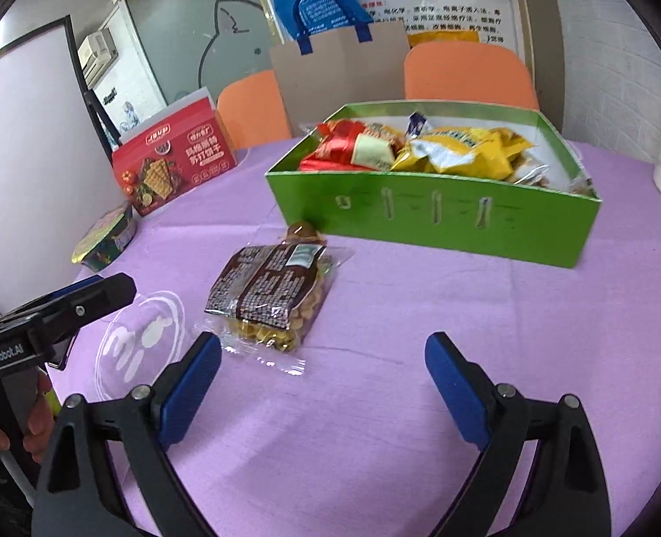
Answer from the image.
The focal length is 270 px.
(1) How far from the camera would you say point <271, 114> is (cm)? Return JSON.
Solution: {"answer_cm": 79.5}
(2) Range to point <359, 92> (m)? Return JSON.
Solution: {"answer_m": 0.663}
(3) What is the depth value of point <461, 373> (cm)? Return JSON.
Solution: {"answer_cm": 8.1}
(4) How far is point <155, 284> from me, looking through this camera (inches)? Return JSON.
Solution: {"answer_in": 10.8}
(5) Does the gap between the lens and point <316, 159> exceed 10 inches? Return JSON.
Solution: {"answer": false}
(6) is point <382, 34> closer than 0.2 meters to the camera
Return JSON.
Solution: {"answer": false}
